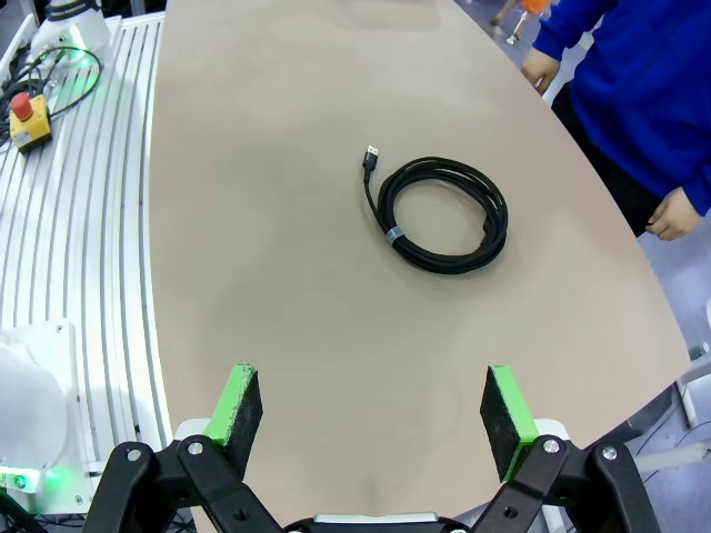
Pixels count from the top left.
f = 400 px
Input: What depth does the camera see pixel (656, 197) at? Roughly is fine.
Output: about 633 millimetres
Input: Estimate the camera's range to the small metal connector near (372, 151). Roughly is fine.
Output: about 426 millimetres
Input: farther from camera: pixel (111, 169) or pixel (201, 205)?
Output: pixel (111, 169)
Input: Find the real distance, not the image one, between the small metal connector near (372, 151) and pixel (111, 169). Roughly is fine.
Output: about 429 millimetres
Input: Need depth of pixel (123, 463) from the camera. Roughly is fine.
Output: about 80 millimetres
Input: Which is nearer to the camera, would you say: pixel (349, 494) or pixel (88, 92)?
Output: pixel (349, 494)
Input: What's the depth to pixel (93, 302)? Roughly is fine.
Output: about 451 millimetres
